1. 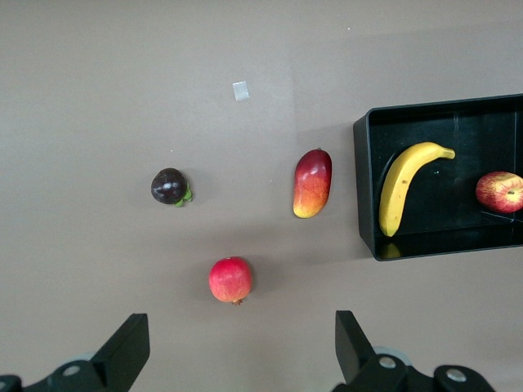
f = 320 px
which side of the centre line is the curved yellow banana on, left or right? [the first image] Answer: Right.
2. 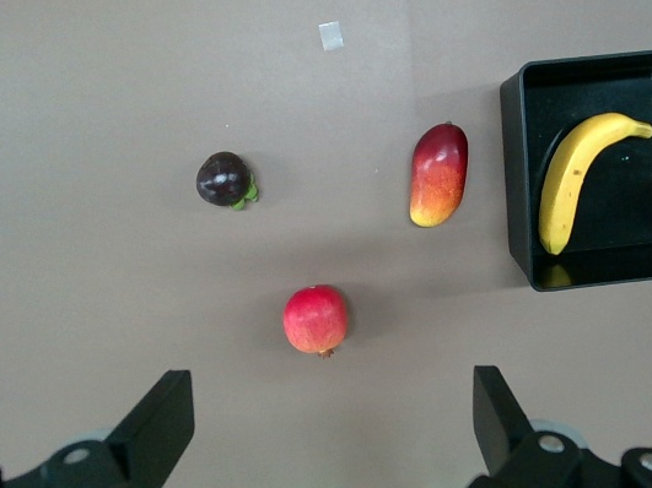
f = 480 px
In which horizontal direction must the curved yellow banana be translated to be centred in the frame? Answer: Left.
